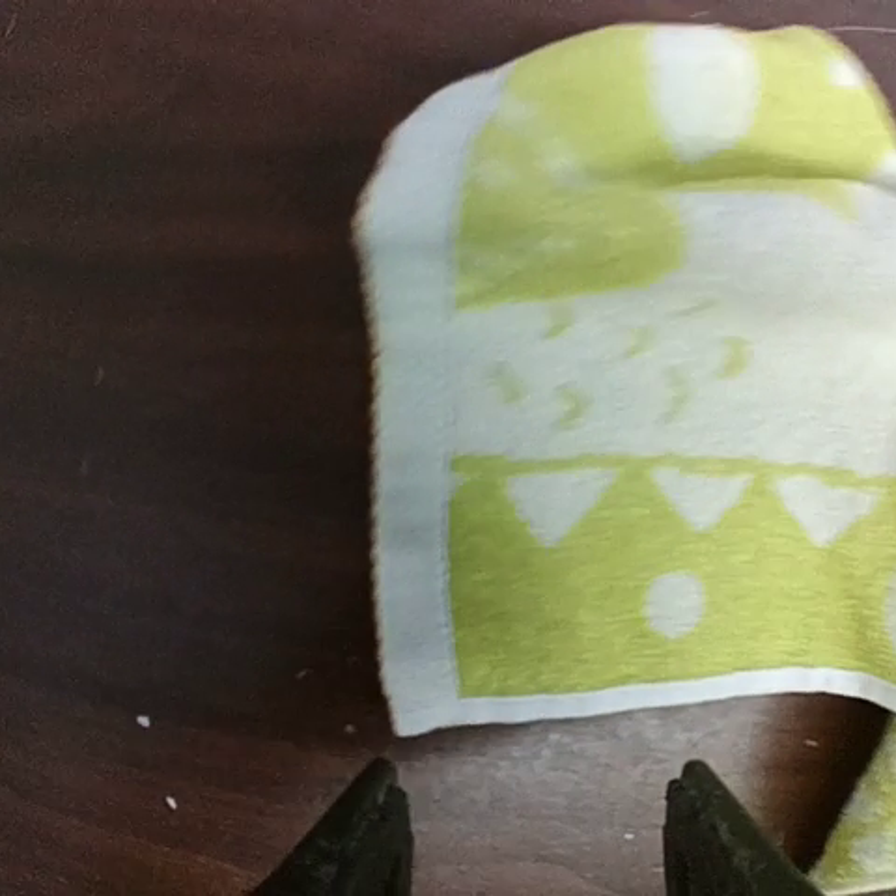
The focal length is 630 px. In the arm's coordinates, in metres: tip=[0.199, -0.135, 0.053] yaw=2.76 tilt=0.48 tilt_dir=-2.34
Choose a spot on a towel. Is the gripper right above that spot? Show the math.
Towel: pixel (742, 419)
Spot straight below the gripper: (503, 708)
Gap right in the image ≈ 0.053 m
Gap up in the image ≈ 0.064 m
Image right, in the arm's axes = (cos(yaw), sin(yaw)) = (cos(2.76), sin(2.76)) = (-0.928, 0.372)
Image up, in the arm's axes = (-sin(yaw), cos(yaw)) = (-0.372, -0.928)
Move = gap right × image right + gap up × image up = 0.053 × (-0.928, 0.372) + 0.064 × (-0.372, -0.928) = (-0.073, -0.040) m
New position = tip + move = (0.199, -0.135) + (-0.073, -0.040) = (0.126, -0.175) m
Length of the move = √((-0.073)² + (-0.040)²) = 0.083 m
Lined up (within 0.02 m)? 0.083 ≥ 0.02, so no
